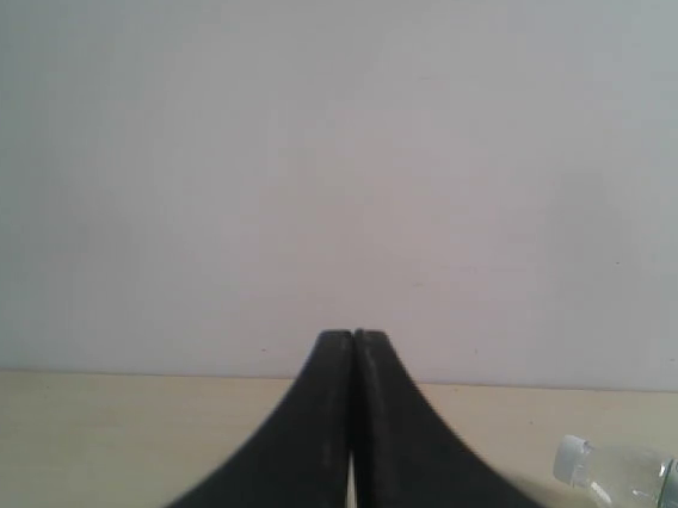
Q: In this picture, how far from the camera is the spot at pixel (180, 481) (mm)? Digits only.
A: 531
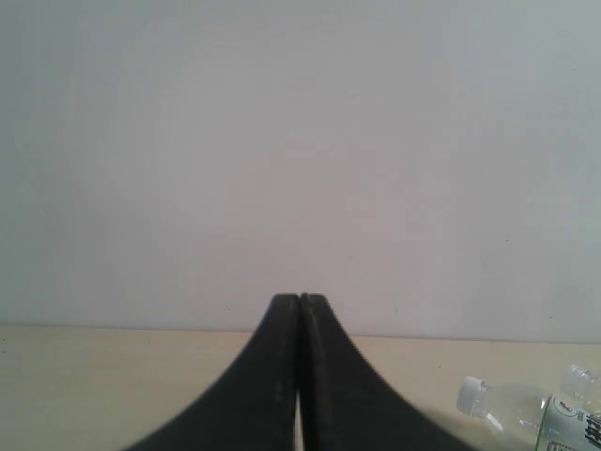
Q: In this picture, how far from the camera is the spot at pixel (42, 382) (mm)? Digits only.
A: 551
